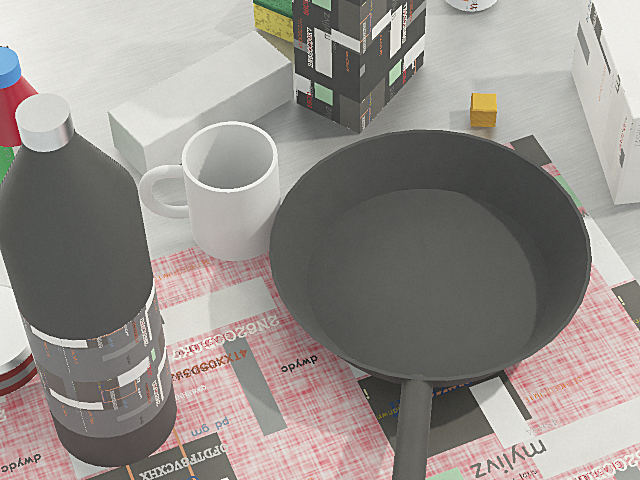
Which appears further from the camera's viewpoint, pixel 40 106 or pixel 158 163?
pixel 158 163

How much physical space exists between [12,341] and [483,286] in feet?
1.162

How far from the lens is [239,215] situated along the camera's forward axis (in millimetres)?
1077

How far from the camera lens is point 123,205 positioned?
837 millimetres

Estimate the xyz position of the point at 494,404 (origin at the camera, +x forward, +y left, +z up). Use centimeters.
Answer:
(103.1, -12.6, -11.9)

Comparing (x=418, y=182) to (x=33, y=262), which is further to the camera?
(x=418, y=182)

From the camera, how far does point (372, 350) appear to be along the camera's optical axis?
105.8 centimetres

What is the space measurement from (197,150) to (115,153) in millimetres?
121

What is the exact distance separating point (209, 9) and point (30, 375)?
421 mm

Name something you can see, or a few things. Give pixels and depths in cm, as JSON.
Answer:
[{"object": "bottle", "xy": [85, 289], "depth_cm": 84.7}]

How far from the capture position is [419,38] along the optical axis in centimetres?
122.1

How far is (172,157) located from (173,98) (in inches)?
1.91

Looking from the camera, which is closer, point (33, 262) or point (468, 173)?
point (33, 262)

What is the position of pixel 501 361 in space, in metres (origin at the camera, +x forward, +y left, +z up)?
(1.049, -0.133, -0.089)

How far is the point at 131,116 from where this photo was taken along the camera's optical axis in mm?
1163

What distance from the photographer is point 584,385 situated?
3.410 ft

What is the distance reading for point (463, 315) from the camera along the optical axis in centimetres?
107.6

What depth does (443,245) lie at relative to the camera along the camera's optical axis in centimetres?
111.9
